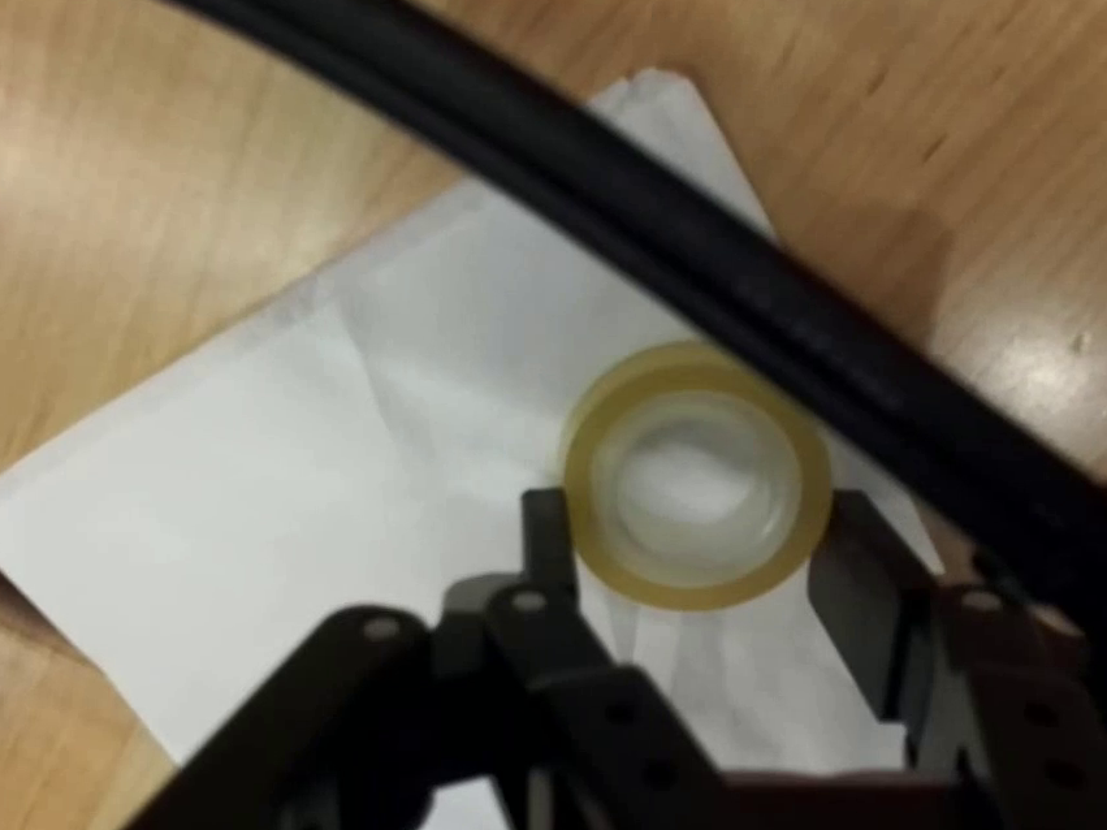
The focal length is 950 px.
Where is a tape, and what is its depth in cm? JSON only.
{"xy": [688, 563], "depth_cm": 17.5}
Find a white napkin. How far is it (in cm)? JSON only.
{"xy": [290, 485], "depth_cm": 18.7}
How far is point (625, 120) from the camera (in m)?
0.153
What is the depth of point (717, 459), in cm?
17.2
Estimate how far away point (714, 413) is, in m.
0.167
